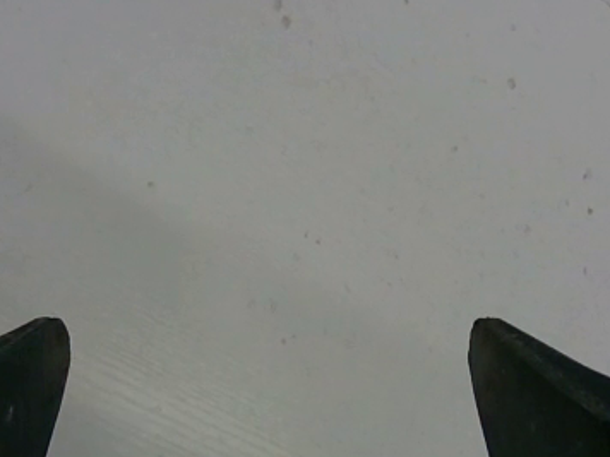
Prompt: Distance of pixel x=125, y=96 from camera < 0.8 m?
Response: Yes

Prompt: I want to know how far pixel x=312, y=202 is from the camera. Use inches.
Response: 14.5 in

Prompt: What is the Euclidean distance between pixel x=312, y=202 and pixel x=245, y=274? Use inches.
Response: 2.3 in

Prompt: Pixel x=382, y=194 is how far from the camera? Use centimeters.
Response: 39.4 cm

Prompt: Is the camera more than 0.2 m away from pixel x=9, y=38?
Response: Yes

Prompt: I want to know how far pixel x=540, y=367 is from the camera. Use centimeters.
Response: 11.0 cm

